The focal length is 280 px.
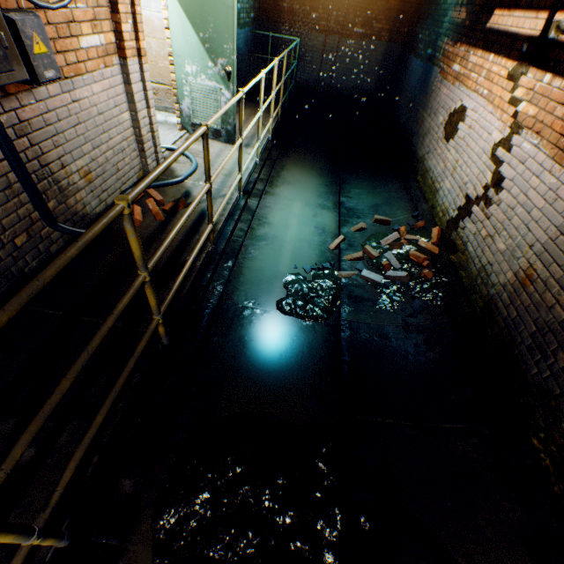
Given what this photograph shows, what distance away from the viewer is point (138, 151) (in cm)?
383

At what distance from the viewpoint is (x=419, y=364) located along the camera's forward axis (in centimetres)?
327

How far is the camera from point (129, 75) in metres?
3.21

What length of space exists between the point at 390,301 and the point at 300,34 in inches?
392

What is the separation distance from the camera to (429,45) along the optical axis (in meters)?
6.68

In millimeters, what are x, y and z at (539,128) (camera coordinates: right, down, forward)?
(2637, -1573, 2885)

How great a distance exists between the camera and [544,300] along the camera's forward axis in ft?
8.20

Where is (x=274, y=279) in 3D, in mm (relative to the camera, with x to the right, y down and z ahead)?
(-115, -34, 4324)

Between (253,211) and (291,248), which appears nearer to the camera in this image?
(291,248)

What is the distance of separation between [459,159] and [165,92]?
523 centimetres

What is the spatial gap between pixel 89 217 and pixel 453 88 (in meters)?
6.13

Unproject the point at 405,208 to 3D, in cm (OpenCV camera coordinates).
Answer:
(241, -143, 549)

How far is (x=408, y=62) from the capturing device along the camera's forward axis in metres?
8.16

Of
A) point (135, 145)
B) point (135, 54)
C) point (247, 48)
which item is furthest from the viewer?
point (247, 48)

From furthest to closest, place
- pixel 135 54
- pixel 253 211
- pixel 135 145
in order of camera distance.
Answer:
pixel 253 211
pixel 135 145
pixel 135 54

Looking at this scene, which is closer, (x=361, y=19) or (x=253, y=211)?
(x=253, y=211)

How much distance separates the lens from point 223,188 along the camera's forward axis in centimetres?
409

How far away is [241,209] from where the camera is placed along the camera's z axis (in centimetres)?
506

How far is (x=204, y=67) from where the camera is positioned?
448 cm

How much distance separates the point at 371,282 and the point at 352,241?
1.05 m

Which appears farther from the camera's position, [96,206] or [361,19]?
[361,19]

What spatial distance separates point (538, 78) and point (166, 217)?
4.37m

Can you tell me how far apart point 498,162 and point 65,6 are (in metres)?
4.57
